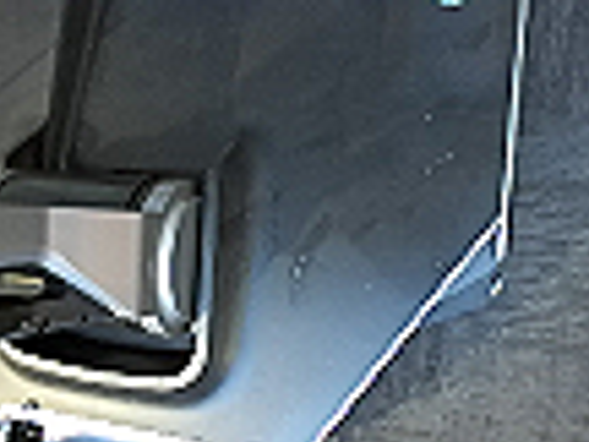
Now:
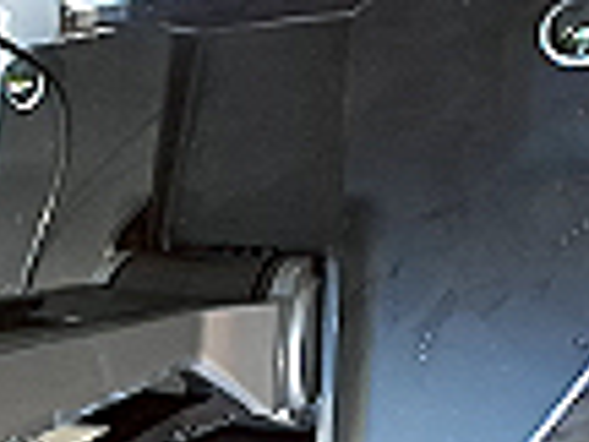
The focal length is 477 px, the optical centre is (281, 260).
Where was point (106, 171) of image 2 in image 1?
[1, 92]
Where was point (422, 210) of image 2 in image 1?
[305, 138]
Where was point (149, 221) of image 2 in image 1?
[46, 144]
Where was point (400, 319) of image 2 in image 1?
[279, 242]
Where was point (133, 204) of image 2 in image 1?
[28, 126]
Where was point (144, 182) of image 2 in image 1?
[40, 105]
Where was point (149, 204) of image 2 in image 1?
[46, 128]
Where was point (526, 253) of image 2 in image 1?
[395, 181]
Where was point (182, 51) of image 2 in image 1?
out of view
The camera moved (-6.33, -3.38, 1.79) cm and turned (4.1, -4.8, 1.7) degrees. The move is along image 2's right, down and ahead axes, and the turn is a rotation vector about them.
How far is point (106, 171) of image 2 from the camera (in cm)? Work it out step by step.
Same point in image 1: (1, 92)
Lens distortion: small
Corrected for the turn = (1, 92) rotated by (-4.1, 4.8, -1.7) degrees = (53, 143)
Parallax in x = 53 - 106 = -53 px
Pixels from centre = 53 - 281 = -228 px
Depth = (focal length * move right - pixels from centre * move ahead) / parallax = (477 * (-6.33) - (-228) * 1.79) / (-53) = (-3019.41 - (-408.12)) / (-53) = -2611.29 / (-53) = 49.3 cm
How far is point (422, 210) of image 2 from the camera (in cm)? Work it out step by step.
Same point in image 1: (305, 138)
Lens distortion: small
Corrected for the turn = (305, 138) rotated by (-4.1, 4.8, -1.7) degrees = (342, 172)
Parallax in x = 342 - 422 = -80 px
Pixels from centre = 342 - 281 = 61 px
Depth = (focal length * move right - pixels from centre * move ahead) / parallax = (477 * (-6.33) - 61 * 1.79) / (-80) = (-3019.41 - 109.19) / (-80) = -3128.6 / (-80) = 39.1 cm
